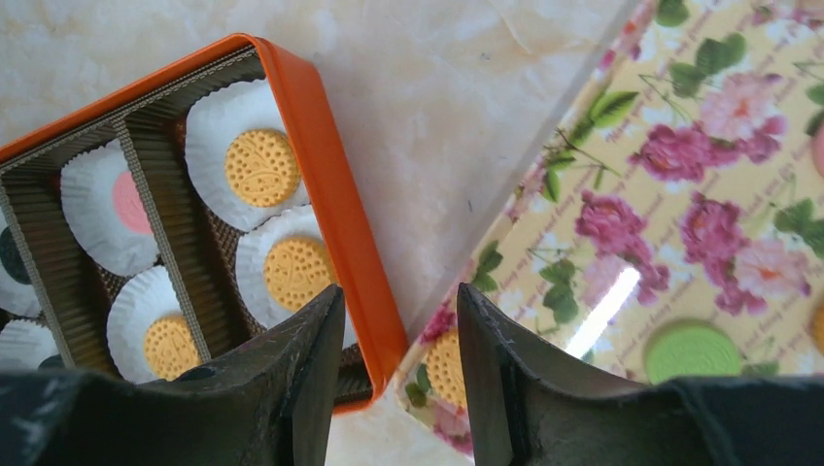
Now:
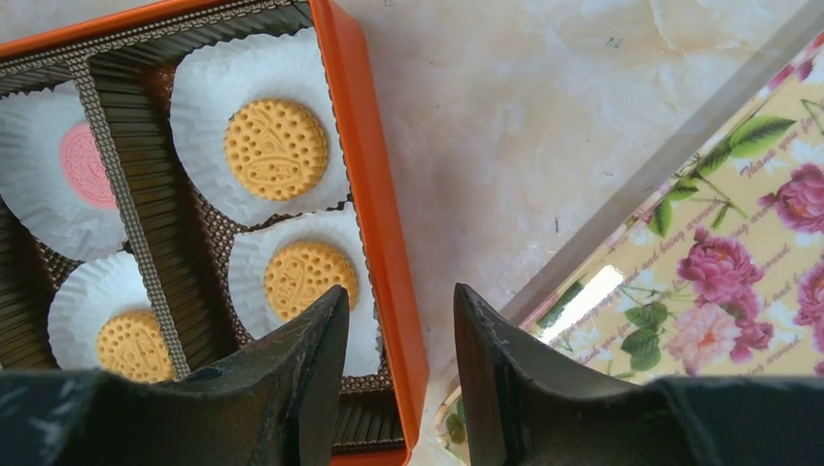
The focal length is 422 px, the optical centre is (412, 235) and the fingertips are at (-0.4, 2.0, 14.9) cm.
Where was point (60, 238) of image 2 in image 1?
[115, 262]
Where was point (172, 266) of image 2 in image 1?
[195, 273]
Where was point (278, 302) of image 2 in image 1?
[275, 290]
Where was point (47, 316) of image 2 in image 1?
[106, 324]
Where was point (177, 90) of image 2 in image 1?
[189, 135]
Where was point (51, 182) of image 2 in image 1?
[108, 219]
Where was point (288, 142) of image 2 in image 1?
[269, 159]
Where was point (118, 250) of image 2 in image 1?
[154, 265]
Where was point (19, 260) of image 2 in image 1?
[85, 282]
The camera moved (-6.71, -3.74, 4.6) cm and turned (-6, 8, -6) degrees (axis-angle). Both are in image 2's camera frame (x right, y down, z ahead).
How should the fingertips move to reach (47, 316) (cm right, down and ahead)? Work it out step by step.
In image 1: (106, 324)
Lens distortion: small
With the camera's turn undone = (106, 324) rotated by (6, -8, 6) degrees = (4, 248)
Shift in y = 248 - 316 = -68 px
Pixels from centre = 248 - 235 = 13 px
Depth = (focal length × move down - pixels from centre × move ahead) / shift = (422 × (-3.74) - 13 × 4.6) / (-68) = (-1578.28 - 59.8) / (-68) = -1638.08 / (-68) = 24.1 cm
Right of the camera ≈ -21.2 cm
Down from the camera ≈ 4.7 cm
Offset = (right, down, depth) - fingertips = (-21.2, 4.7, 24.1) - (-0.4, 2.0, 14.9) = (-20.8, 2.7, 9.2) cm
If I closed now, would that point be between the fingertips? no
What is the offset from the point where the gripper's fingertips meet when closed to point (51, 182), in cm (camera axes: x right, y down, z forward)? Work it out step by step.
In image 1: (108, 219)
Lens distortion: small
With the camera's turn undone = (108, 219) rotated by (6, -8, 6) degrees = (9, 130)
Shift in y = 130 - 182 = -52 px
Pixels from centre = 130 - 235 = -105 px
Depth = (focal length × move down - pixels from centre × move ahead) / shift = (422 × (-3.74) - (-105) × 4.6) / (-52) = (-1578.28 - (-483)) / (-52) = -1095.28 / (-52) = 21.1 cm
Right of the camera ≈ -18.3 cm
Down from the camera ≈ -2.7 cm
Offset = (right, down, depth) - fingertips = (-18.3, -2.7, 21.1) - (-0.4, 2.0, 14.9) = (-17.9, -4.7, 6.2) cm
If I closed now, would that point be between the fingertips? no
